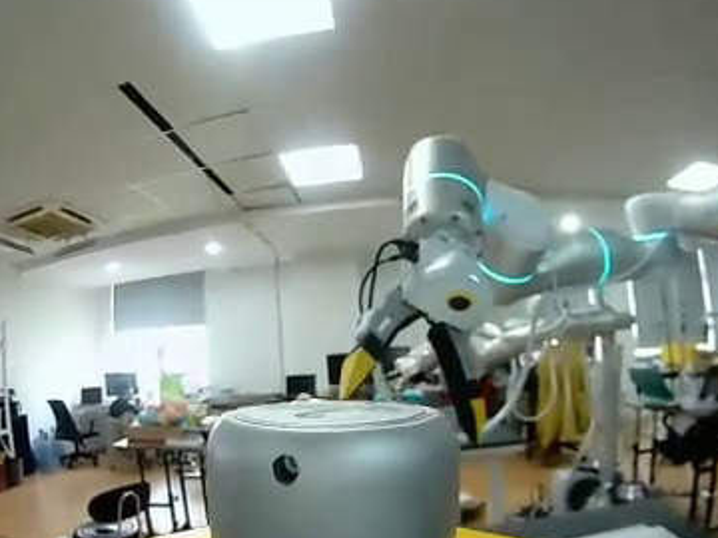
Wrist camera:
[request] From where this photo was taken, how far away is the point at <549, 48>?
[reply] Close to 6.4 feet.
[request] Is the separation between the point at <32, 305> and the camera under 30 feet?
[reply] Yes
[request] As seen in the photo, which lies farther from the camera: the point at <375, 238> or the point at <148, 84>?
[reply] The point at <375, 238>, by depth.
